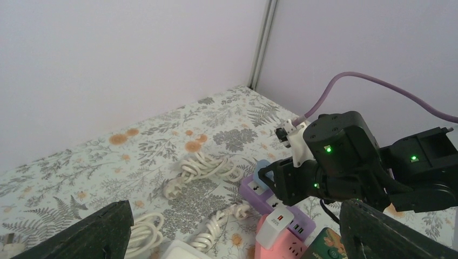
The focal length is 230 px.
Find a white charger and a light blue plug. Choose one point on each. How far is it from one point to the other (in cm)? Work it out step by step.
White charger: pixel (280, 218), depth ≈ 36.1 cm
Light blue plug: pixel (260, 164), depth ≈ 47.0 cm
Difference across the image ≈ 6.8 cm
Depth difference = 47.0 - 36.1 = 10.9 cm
Straight-line distance = sqrt(difference across the image^2 + depth difference^2) = sqrt(6.8^2 + 10.9^2) = 12.8 cm
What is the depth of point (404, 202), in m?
0.24
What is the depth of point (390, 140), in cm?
66.8
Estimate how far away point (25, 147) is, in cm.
45.1
